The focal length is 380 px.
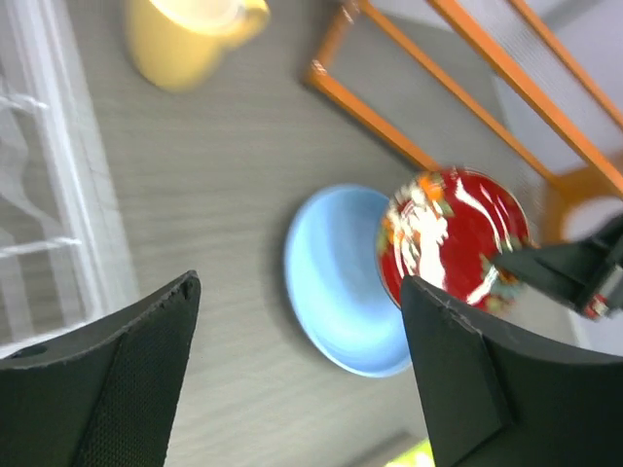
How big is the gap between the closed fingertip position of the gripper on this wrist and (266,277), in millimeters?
224

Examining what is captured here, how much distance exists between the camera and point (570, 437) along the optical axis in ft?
0.197

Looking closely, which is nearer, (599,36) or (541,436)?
(541,436)

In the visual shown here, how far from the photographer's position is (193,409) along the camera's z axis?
30.7 cm

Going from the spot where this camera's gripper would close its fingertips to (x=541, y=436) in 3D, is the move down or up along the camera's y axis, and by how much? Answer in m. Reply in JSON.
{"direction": "down", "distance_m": 0.017}

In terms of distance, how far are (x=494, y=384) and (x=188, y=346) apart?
0.324 ft

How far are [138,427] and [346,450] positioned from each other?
326 millimetres

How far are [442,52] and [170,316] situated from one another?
2.146 feet

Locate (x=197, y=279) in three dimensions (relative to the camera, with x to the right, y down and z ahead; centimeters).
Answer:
(-4.5, 1.7, 14.7)

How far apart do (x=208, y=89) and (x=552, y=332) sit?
605 millimetres

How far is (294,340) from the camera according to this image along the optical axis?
36.8 centimetres

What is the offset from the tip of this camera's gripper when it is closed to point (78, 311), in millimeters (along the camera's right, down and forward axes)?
(-172, 39, 134)

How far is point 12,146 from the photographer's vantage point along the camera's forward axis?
28.7 centimetres

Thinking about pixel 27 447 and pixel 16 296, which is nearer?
pixel 27 447

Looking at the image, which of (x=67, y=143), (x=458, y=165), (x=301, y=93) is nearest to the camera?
(x=67, y=143)

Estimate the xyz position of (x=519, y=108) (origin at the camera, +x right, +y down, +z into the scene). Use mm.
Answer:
(385, -237, 705)

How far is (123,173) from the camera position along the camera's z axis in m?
0.324

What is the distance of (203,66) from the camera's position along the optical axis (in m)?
0.337

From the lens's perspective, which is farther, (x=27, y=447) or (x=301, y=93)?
(x=301, y=93)

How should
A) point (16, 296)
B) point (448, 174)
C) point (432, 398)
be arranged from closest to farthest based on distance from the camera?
point (432, 398) → point (16, 296) → point (448, 174)

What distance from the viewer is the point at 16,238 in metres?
0.274

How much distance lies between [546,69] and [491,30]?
0.104 meters

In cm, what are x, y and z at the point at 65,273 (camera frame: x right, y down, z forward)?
(-18.6, 2.9, 28.5)

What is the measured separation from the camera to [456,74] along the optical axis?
0.625 meters

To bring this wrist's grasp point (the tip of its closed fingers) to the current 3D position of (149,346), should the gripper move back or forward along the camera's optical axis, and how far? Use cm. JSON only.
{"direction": "back", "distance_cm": 5.0}

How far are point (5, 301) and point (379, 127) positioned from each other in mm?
401

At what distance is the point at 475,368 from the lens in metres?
0.086
